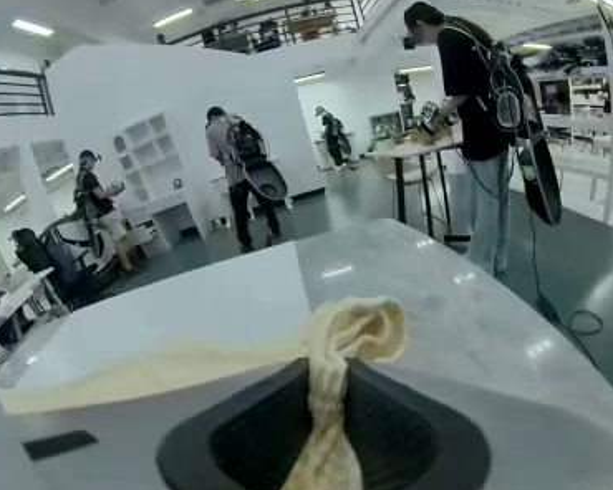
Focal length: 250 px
Find the depth of the surface at [166, 121]. I need it in mm. No need to be exact. -> about 3150 millimeters
is the surface at [497, 174] further away than 400 millimeters from cam -> yes
Please tell me the depth of the surface at [332, 40] as seen from the camera. I need it in mm. No need to be exact. -> about 4028 millimeters
Can you tell if the surface at [297, 288] is more than 1000 millimeters away from the camera? -> no
Quick one: depth of the surface at [308, 220] in mm? No need to be exact. -> about 3005 millimeters
Is the surface at [181, 374] located more distant from the camera compared to the surface at [469, 363]? -> yes
Taking depth into account, what's the distance between the surface at [308, 220] and the surface at [332, 40] in mm? No need to be exact. -> about 3877 millimeters
